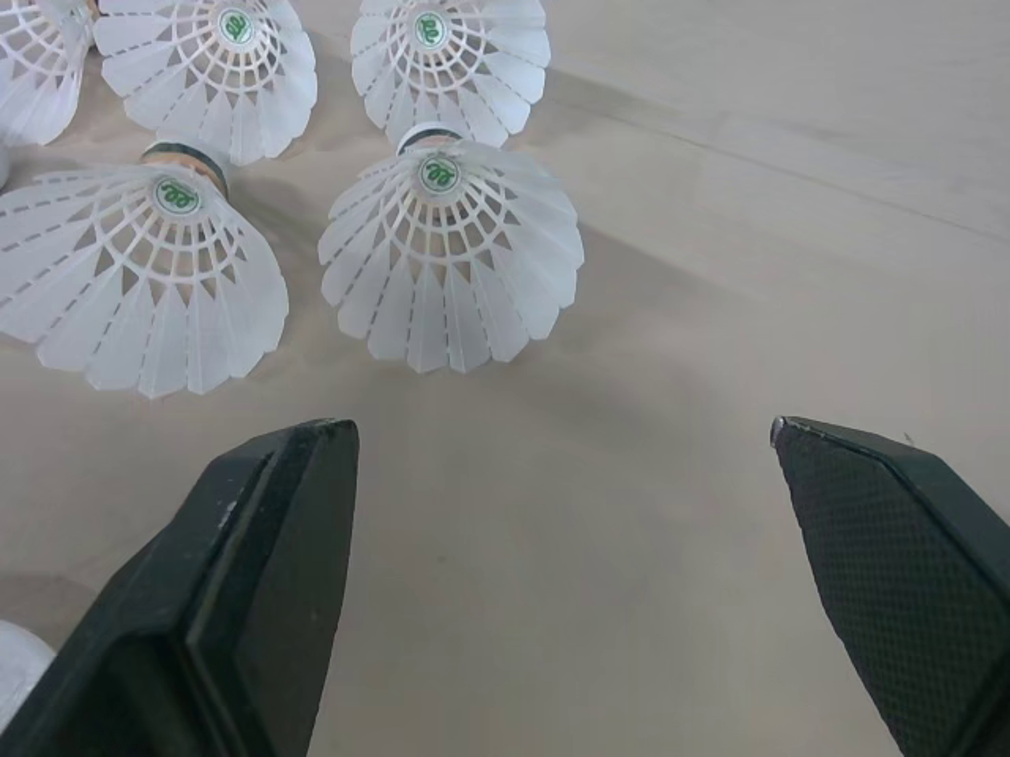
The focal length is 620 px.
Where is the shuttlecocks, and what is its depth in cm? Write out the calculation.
Location: (450, 254)
Endpoints: (328, 219), (573, 296)
Apparent size = √((573 − 328)² + (296 − 219)²) = 257 px
Actual size ≈ 7.0 cm
Distance from the camera = focal length × actual size ÷ apparent size = 620 × 7.0 ÷ 257 = 16.9 cm
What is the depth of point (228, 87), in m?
0.206
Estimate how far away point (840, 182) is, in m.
0.218
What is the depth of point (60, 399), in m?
0.157
